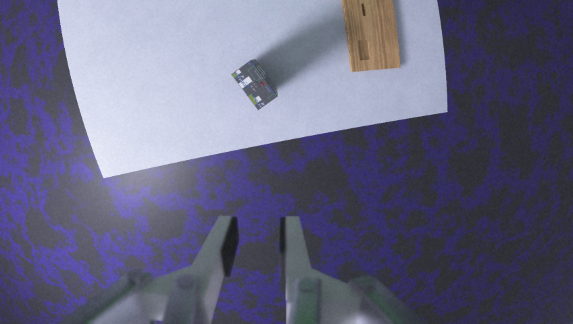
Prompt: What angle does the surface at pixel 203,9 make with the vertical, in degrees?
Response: 90

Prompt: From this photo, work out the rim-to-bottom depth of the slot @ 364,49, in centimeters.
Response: 0.5

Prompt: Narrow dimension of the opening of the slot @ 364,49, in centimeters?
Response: 2.0

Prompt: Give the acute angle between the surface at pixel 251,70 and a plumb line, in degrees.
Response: 90

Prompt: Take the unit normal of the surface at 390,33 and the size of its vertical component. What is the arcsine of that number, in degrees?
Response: 90

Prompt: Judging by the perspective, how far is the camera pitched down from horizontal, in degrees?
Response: 68

